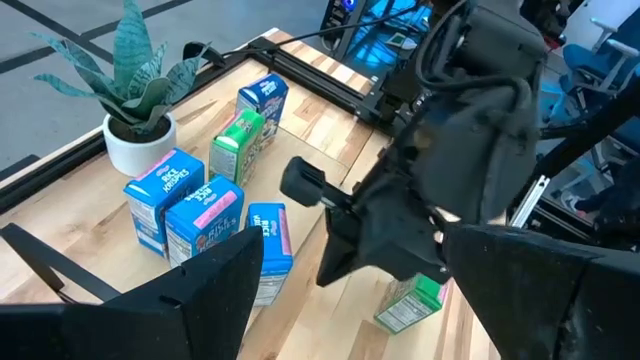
<question>How many cm is the potted plant from the camera along each axis? The axes are x right, y up, z backward; give signed x, y, z.</question>
<answer>(-25.3, 8.9, -43.1)</answer>
